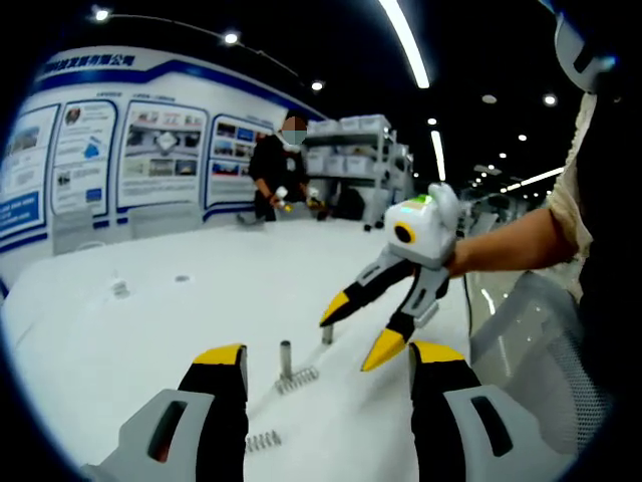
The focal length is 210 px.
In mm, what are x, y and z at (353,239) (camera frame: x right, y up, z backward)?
(146, 34, -1069)

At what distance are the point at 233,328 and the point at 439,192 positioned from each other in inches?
13.38

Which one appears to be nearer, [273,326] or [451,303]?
[273,326]

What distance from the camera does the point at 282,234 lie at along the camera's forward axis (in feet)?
3.427

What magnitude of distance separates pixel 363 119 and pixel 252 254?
2.392 meters

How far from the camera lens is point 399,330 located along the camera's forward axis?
179mm

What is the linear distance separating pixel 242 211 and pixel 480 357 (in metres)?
2.671

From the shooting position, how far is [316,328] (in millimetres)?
331

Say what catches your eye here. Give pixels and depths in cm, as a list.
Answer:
- person (281, 171): 144.7 cm

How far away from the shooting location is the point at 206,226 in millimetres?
2116

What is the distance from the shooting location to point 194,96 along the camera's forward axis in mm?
1501

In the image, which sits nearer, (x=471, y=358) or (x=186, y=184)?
(x=471, y=358)

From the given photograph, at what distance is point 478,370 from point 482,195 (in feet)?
22.357

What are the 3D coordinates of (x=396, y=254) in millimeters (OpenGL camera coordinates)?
(88, -10, -250)

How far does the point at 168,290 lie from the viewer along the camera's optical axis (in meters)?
0.366

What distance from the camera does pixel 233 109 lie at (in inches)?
77.29

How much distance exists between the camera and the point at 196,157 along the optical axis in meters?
1.795

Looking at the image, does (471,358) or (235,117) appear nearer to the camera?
(471,358)
